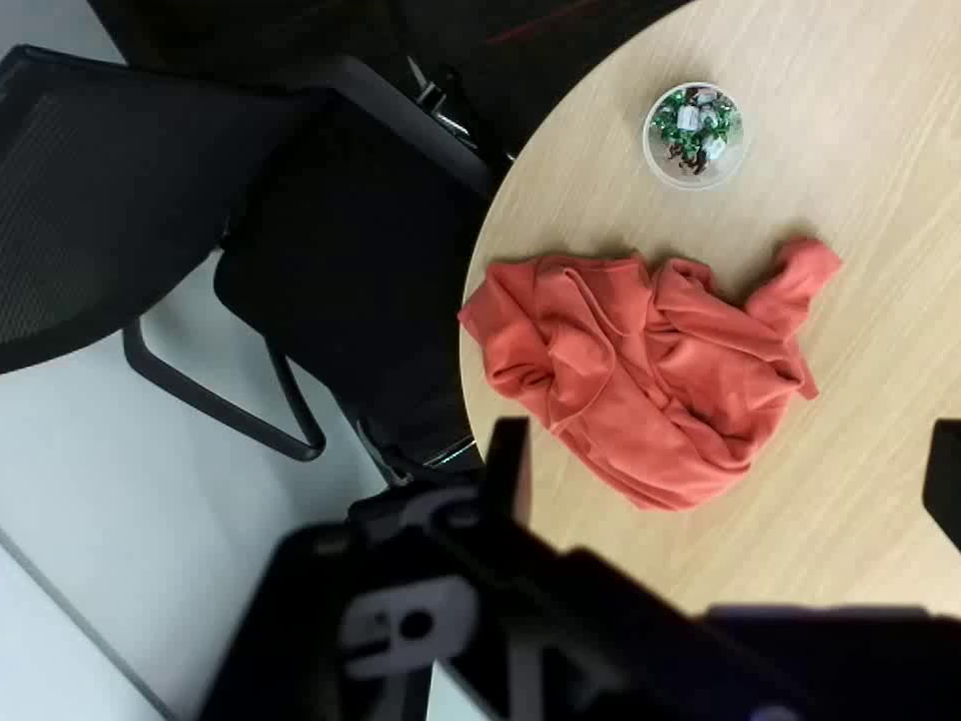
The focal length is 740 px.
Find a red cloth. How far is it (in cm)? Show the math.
Position in the image: (643, 371)
Edges: (496, 391), (808, 369)
Span in the image = √((808 - 496)² + (391 - 369)²) = 313 px
Real span ≈ 34.6 cm
Distance = focal length × real span / span in the image = 740 × 34.6 / 313 = 81.8 cm
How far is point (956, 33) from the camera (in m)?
0.691
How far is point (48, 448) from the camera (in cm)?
102.0
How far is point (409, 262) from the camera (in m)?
1.124
